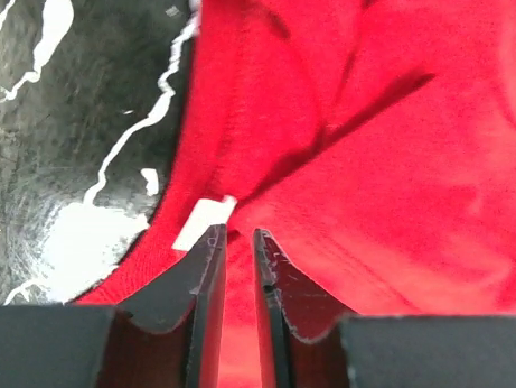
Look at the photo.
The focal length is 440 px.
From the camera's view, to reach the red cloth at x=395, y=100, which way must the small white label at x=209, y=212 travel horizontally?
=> Right
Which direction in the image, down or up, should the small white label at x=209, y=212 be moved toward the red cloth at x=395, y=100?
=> Up
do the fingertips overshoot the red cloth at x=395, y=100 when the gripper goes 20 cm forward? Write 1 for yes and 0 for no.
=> 1
